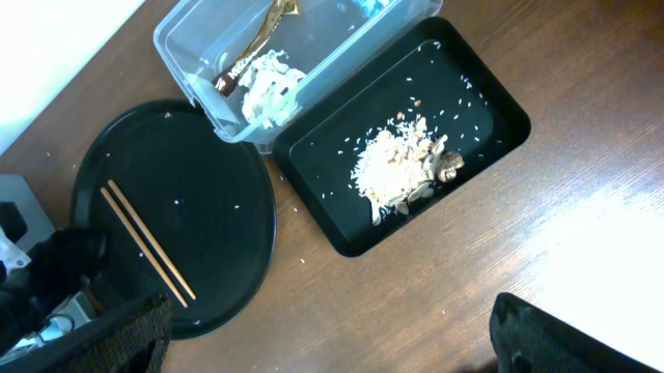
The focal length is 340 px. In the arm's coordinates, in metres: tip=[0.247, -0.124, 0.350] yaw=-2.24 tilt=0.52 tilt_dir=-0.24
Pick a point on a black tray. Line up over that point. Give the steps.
Black tray: pixel (430, 57)
Spot straight below the gripper: (393, 224)
Error right in the picture ≈ 0.047 m
Error up in the picture ≈ 0.217 m
Picture right, in the arm's axes = (cos(yaw), sin(yaw)) = (cos(-2.24), sin(-2.24)) = (-0.620, -0.784)
Picture up, in the arm's axes = (-sin(yaw), cos(yaw)) = (0.784, -0.620)
Move = error right * picture right + error up * picture up = 0.047 * (-0.620, -0.784) + 0.217 * (0.784, -0.620) = (0.141, -0.171) m
Target = tip + move = (0.247, -0.124) + (0.141, -0.171) = (0.388, -0.295) m
Length of the move = sqrt(0.141^2 + (-0.171)^2) = 0.222 m
Already lined up (within 0.02 m)? 0.222 >= 0.02, so no
